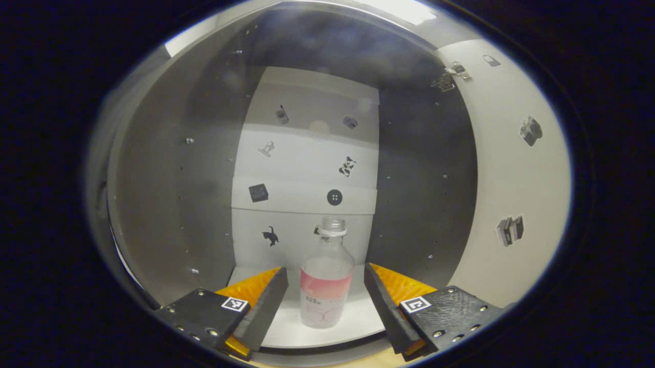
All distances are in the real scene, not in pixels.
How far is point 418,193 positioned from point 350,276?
0.23 metres

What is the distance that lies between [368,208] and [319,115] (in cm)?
30.9

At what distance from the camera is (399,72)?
301 millimetres

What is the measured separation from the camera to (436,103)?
231 mm

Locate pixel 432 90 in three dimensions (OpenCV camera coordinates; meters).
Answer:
(0.226, -0.233, 0.234)

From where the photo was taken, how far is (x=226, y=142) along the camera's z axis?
0.812 feet

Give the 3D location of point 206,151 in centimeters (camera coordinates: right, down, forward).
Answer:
(-16.1, -5.5, 17.3)

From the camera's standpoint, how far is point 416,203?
29.4cm

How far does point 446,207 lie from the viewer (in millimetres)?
220

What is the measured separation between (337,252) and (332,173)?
26.6cm

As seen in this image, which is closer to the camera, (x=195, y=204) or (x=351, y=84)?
(x=195, y=204)

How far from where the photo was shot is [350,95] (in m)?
0.42

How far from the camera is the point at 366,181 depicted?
1.399 feet

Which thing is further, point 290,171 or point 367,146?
point 367,146

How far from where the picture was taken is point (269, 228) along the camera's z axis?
13.83 inches

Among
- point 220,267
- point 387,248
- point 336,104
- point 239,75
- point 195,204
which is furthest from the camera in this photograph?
point 336,104

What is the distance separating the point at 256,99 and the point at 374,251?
0.56 meters
